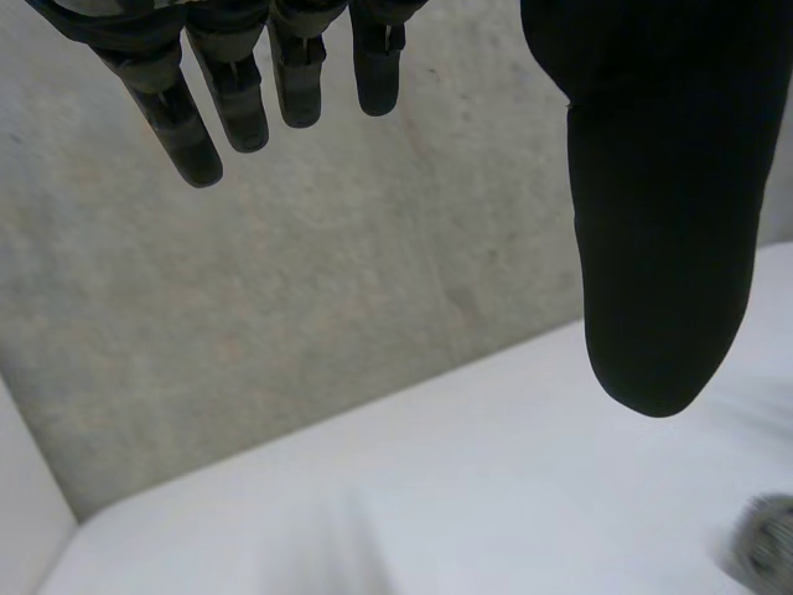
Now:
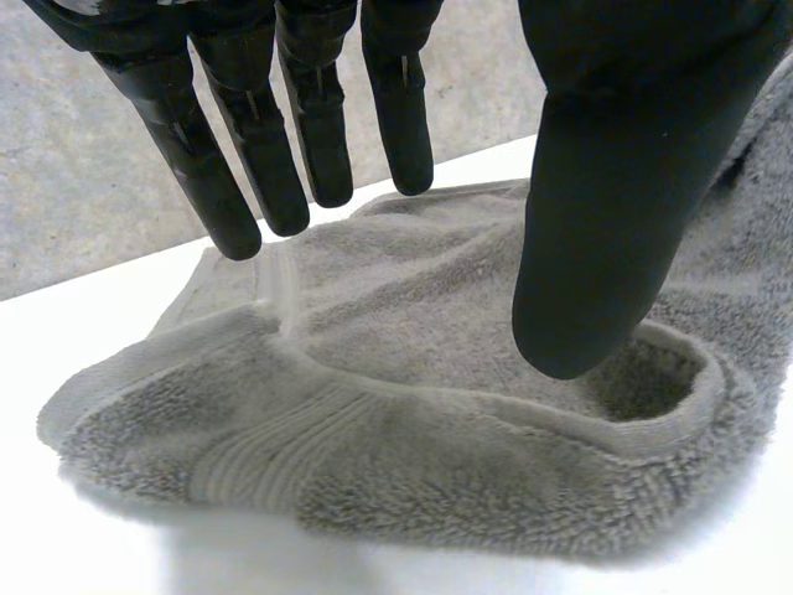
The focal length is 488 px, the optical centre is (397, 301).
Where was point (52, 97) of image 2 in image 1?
[363, 272]
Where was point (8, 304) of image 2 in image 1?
[326, 425]
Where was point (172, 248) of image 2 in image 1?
[435, 378]
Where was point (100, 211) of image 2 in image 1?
[387, 352]
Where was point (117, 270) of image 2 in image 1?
[398, 399]
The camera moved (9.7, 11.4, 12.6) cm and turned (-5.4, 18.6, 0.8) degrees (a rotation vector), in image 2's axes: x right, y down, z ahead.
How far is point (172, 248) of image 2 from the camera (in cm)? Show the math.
Same point in image 1: (435, 378)
Lens distortion: small
Without the rotation = (435, 378) rotated by (5.4, -18.6, -0.8) degrees = (275, 333)
Parallax in x = 275 − 172 = 103 px
Pixels from centre = 275 − 397 = -122 px
Depth = (focal length × move right − pixels from centre × move ahead) / parallax = (488 × 9.7 − (-122) × 12.6) / 103 = (4733.6 − (-1537.2)) / 103 = 6270.8 / 103 = 60.9 cm
